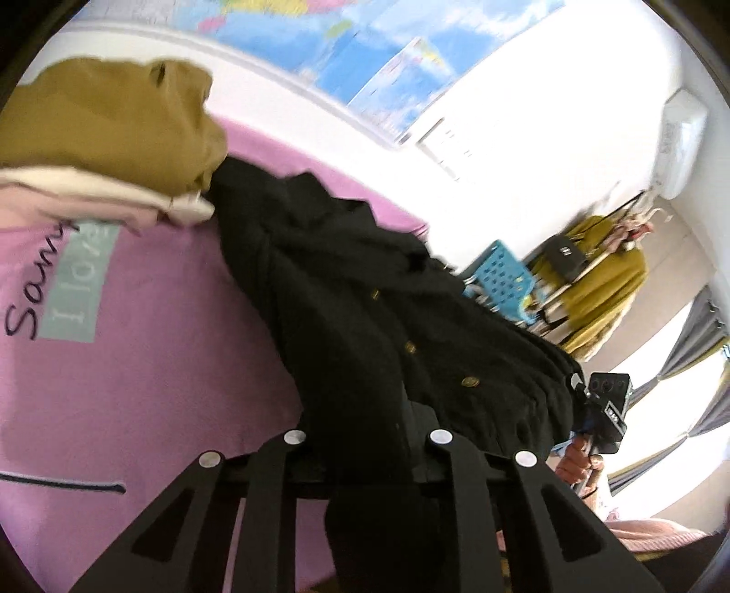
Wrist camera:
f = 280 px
* **the blue crate camera distance:** 0.92 meters
* **the pink bedspread at pixel 151,365 depth estimate:** 0.12 meters
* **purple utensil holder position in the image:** Not visible
* **distance between the spot at 494,204 and the spot at 430,147:** 0.35 meters
* **depth at the spot at 499,465:** 0.07 meters
* **mustard garment position in the image:** 598,278
